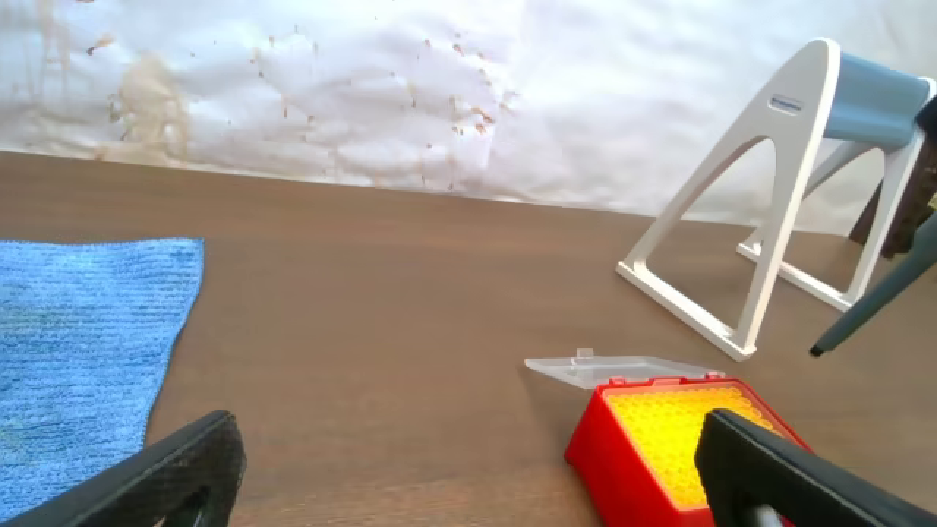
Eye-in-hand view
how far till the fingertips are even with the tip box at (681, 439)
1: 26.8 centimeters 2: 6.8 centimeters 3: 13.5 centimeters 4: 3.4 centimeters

3

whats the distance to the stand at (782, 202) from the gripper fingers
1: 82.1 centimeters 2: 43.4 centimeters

2

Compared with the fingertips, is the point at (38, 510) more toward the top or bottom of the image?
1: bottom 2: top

1

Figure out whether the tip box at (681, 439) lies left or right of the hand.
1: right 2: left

1

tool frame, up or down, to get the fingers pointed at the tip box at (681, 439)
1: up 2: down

2

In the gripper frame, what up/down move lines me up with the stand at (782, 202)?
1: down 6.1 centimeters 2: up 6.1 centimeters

1

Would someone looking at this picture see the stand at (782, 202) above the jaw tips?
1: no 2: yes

2

